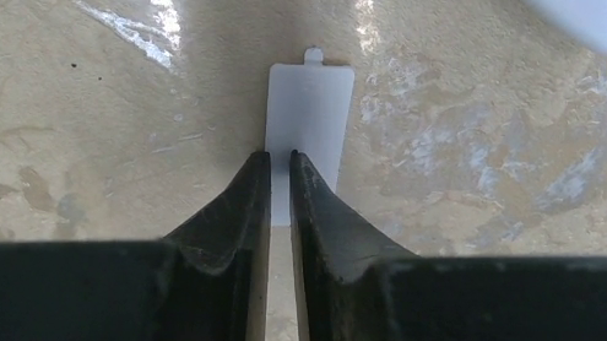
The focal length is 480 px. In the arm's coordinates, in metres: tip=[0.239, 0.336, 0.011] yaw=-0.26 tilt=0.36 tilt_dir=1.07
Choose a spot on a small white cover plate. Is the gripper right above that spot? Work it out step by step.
Small white cover plate: at (308, 102)
Spot straight below the gripper: (279, 161)
Error right in the image ≈ 0.008 m
Error up in the image ≈ 0.020 m
Image right, in the arm's axes = (cos(yaw), sin(yaw)) = (cos(-0.26), sin(-0.26)) = (0.966, -0.257)
Image up, in the arm's axes = (-sin(yaw), cos(yaw)) = (0.257, 0.966)
Move = error right · image right + error up · image up = 0.008 · (0.966, -0.257) + 0.020 · (0.257, 0.966) = (0.013, 0.017) m
Goal = tip + move = (0.239, 0.336) + (0.013, 0.017) = (0.252, 0.353) m
Distance to move = √(0.013² + 0.017²) = 0.021 m
Lined up (within 0.02 m)? 0.021 ≥ 0.02, so no
